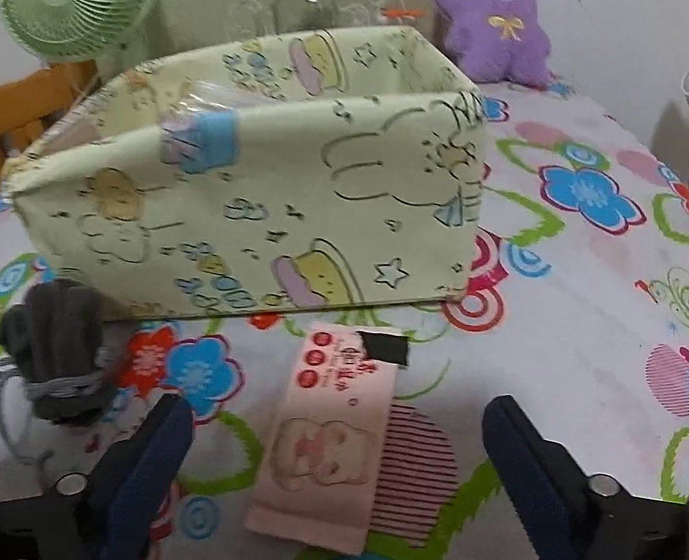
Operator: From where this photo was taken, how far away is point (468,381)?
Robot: Roughly 15.3 cm.
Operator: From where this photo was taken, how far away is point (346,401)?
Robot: Roughly 14.2 cm.
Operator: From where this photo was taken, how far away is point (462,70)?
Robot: Roughly 42.4 cm.
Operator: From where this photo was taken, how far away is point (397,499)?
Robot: Roughly 12.2 cm.
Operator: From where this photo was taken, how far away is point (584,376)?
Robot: Roughly 14.7 cm.
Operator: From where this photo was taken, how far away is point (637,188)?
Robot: Roughly 24.8 cm.
